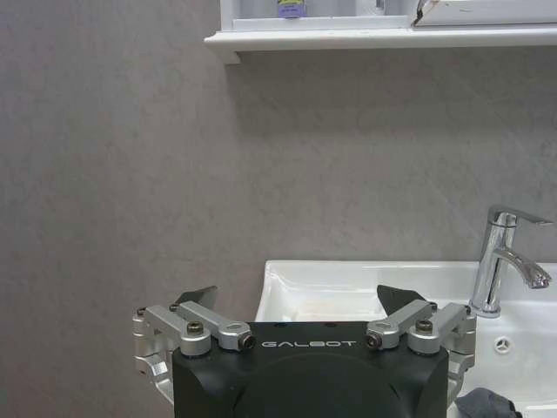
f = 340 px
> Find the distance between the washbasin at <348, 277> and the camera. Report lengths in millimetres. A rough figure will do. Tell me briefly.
In camera coordinates, the washbasin at <348, 277> has a depth of 636 millimeters.
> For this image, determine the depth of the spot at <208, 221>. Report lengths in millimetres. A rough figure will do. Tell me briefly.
The spot at <208, 221> appears at a camera distance of 664 millimeters.
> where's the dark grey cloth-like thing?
It's in the white sink, below the faucet at the lower right.
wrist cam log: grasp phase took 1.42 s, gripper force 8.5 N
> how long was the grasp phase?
The grasp phase took 1.42 s.
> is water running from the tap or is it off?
Looks off, no water visible
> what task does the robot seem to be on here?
Unclear, maybe a bathroom sink task
